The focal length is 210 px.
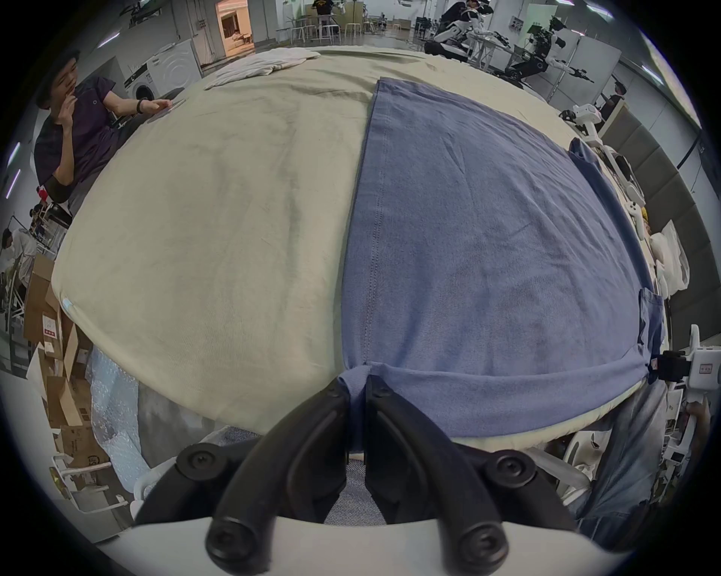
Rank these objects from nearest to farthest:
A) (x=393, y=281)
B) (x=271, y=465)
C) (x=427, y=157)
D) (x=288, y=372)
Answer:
(x=271, y=465)
(x=288, y=372)
(x=393, y=281)
(x=427, y=157)

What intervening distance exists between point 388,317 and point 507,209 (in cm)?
15.2

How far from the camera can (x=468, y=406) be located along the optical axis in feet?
0.365

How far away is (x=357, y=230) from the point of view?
14.0 centimetres

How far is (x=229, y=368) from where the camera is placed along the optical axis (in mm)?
108

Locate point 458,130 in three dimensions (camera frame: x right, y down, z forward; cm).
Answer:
(12.1, -19.6, 19.7)

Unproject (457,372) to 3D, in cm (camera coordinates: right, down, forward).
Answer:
(5.9, 5.2, 11.6)

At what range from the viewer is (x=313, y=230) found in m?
0.139

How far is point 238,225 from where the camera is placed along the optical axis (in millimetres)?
139

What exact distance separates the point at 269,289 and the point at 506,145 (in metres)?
0.332

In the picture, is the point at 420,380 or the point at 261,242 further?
the point at 261,242

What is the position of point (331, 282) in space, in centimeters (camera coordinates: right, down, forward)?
(-1.8, -0.4, 12.8)

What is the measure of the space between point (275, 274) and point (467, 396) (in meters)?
0.145

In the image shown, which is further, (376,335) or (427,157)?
(427,157)

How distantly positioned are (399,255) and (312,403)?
10.1 centimetres

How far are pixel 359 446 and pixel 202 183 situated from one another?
0.824 feet

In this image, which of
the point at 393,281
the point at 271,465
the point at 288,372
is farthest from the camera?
the point at 393,281

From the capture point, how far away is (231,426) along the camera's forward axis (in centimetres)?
10.1

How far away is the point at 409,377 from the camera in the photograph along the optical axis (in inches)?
4.50

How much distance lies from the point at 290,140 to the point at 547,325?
0.950 ft

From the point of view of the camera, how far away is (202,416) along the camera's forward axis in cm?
10.0

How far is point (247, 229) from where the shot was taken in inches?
5.42

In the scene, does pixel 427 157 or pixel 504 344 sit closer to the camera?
pixel 504 344
